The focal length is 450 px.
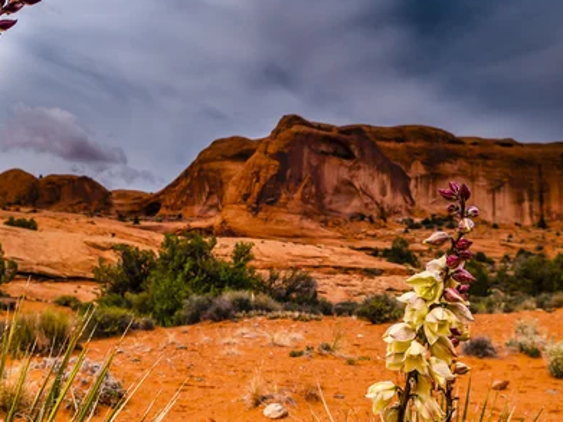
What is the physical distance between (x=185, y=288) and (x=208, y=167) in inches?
1895

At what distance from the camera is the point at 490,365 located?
6762 millimetres

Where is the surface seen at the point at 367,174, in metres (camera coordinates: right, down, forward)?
(10.09, -4.19, 54.01)

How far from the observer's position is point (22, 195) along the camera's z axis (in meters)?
57.8

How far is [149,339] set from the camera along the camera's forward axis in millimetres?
7790

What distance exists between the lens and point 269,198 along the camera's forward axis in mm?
43475

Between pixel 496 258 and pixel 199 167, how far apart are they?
1474 inches

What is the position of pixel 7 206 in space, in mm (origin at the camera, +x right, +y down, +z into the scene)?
(-30903, -494, 48548)

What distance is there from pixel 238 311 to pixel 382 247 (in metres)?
26.4

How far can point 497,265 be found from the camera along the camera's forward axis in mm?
28954

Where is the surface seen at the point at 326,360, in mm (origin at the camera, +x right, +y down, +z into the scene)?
(659, 2248, 6667)

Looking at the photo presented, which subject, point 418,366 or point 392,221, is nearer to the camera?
point 418,366

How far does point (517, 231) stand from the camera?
5180 cm

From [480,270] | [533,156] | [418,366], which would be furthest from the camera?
[533,156]

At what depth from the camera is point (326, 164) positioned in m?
51.0

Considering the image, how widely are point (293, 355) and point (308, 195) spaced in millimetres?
39826

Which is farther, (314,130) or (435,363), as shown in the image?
(314,130)

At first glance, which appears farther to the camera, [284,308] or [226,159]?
[226,159]

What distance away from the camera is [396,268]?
2679 cm

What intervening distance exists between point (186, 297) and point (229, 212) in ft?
97.9

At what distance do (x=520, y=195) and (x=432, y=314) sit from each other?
6573 centimetres

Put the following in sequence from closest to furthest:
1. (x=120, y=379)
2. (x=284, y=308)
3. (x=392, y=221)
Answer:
(x=120, y=379)
(x=284, y=308)
(x=392, y=221)

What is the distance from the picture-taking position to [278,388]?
16.7ft
